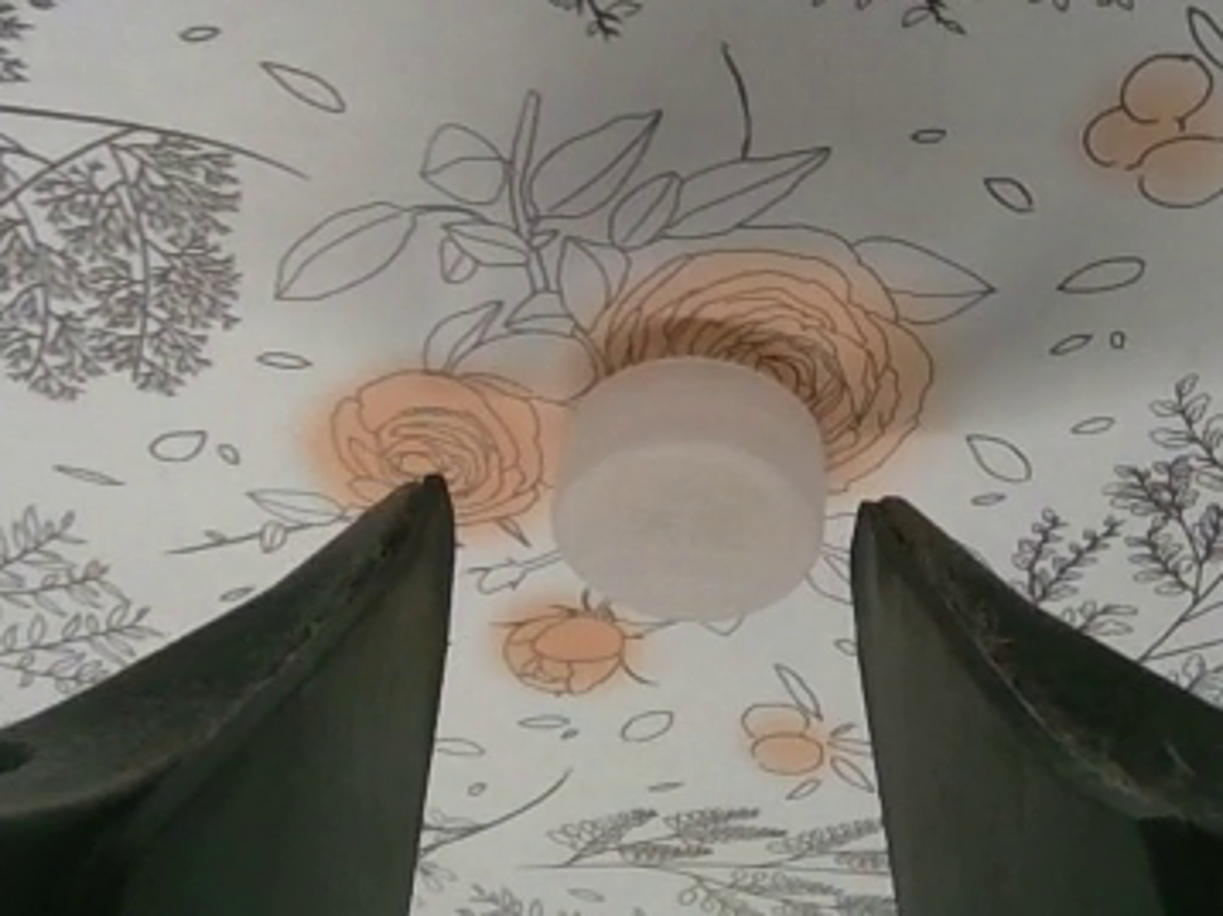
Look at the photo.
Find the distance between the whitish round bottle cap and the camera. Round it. I'd estimate 0.14 meters.
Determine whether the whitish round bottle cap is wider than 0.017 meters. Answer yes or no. yes
